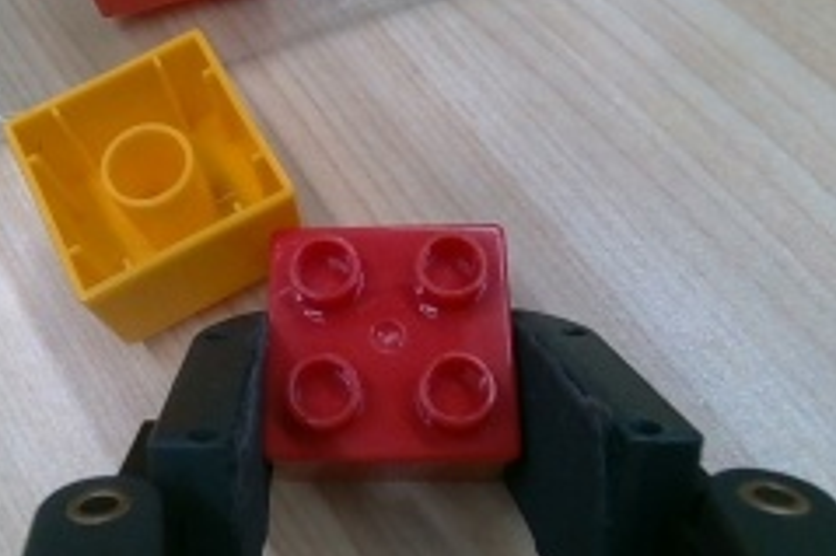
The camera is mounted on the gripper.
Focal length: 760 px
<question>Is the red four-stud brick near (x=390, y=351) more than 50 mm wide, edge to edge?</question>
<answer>no</answer>
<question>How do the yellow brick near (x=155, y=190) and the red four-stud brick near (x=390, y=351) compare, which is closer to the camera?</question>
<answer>red four-stud brick</answer>
